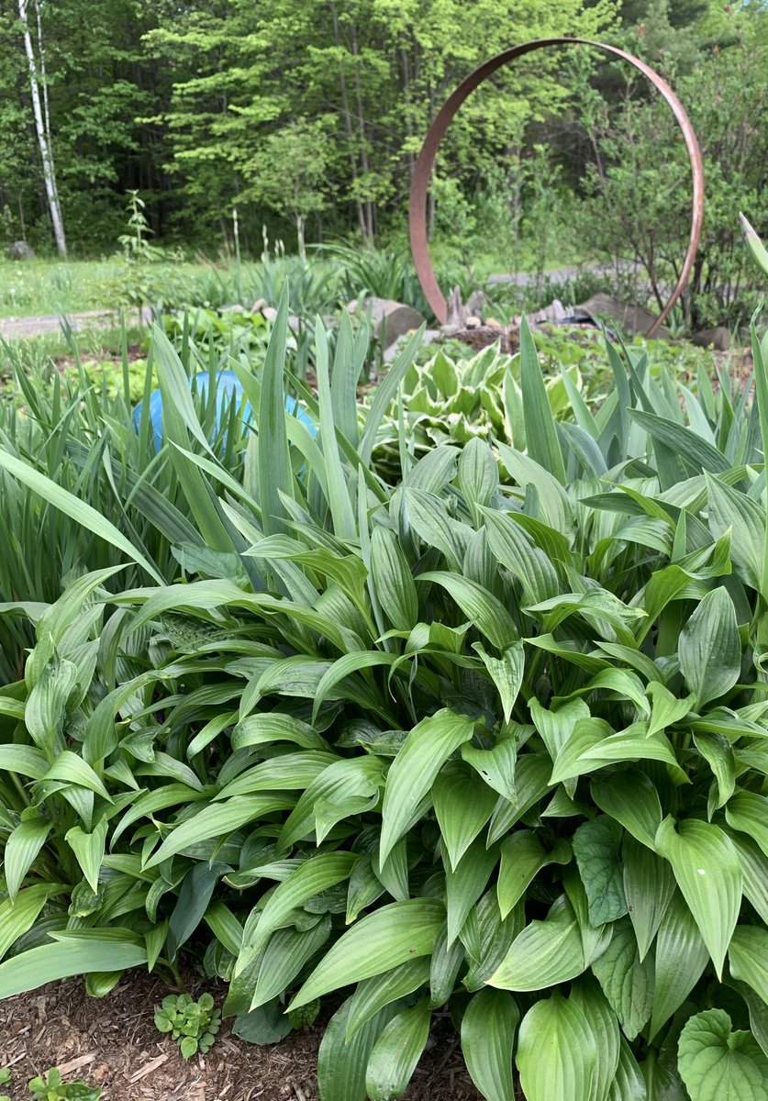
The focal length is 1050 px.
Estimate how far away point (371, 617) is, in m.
1.88
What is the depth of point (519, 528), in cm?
177.7
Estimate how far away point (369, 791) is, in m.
1.71
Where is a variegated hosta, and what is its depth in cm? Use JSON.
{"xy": [464, 404], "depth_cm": 323.9}
